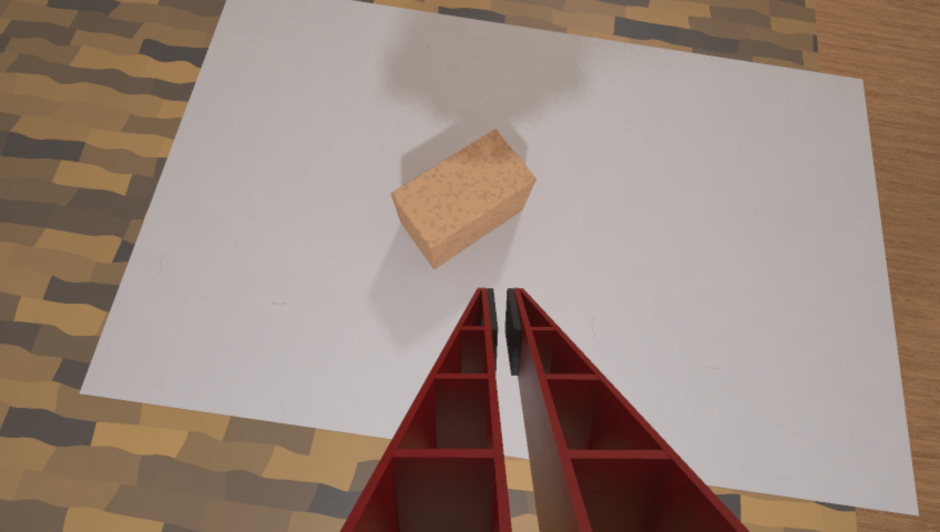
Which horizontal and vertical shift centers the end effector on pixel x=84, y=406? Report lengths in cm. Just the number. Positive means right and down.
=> -27.8, 13.9
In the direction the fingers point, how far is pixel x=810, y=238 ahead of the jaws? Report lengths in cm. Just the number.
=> 20.3
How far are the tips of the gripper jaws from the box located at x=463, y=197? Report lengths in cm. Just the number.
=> 15.1
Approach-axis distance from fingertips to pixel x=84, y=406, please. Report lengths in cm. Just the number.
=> 10.1
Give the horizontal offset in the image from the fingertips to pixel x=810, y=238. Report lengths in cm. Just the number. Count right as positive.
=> 27.7
